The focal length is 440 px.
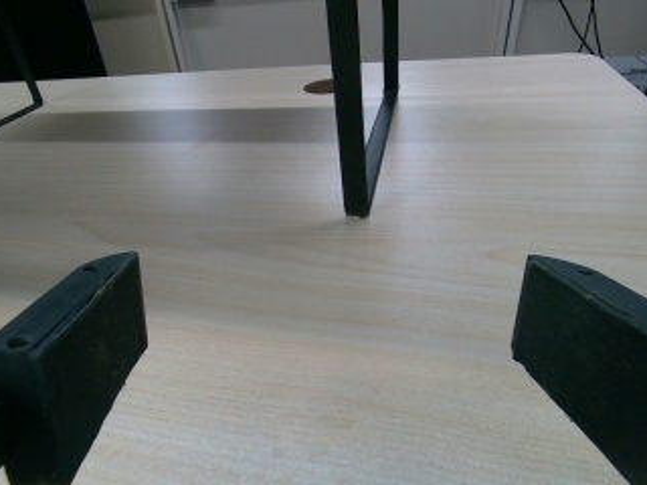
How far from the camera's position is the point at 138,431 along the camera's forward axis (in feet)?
0.54

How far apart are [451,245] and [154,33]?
1.57m

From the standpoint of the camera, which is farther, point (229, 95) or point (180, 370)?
point (229, 95)

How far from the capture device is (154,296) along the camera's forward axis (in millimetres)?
232

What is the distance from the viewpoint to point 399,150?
0.37 m

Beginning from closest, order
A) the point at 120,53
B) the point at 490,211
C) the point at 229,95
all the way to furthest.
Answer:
the point at 490,211
the point at 229,95
the point at 120,53

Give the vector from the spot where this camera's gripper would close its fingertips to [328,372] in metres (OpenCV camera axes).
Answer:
(0.003, 0.046, 0.072)

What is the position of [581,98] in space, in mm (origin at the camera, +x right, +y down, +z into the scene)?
(243, -137, 436)

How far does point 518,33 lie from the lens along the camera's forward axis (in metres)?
1.22

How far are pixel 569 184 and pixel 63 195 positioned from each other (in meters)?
0.38

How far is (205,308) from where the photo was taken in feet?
0.73

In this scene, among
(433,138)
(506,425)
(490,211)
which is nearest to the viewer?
(506,425)

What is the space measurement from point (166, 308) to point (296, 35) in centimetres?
129.2

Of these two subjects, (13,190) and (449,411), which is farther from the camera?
(13,190)

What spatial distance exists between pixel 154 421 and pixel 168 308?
6.8 cm

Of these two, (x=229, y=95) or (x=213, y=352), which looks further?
(x=229, y=95)

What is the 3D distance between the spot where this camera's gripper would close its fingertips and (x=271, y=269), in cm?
13.6

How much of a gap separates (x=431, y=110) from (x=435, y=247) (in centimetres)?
23.2

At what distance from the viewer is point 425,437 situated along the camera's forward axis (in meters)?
0.16

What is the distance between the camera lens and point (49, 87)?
2.132 ft

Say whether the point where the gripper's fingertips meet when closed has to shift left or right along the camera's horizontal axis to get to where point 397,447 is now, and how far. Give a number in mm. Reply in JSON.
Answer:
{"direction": "right", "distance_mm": 27}

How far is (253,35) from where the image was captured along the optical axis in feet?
4.46

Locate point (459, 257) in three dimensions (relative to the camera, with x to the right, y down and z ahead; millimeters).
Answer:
(74, 8, 246)

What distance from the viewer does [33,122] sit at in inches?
20.15

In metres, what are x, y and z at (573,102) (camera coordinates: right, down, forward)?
(0.232, -0.131, 0.428)

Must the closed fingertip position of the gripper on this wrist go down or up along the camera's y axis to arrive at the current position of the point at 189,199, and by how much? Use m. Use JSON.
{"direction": "up", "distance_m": 0.042}

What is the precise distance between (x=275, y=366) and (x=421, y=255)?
0.11 meters
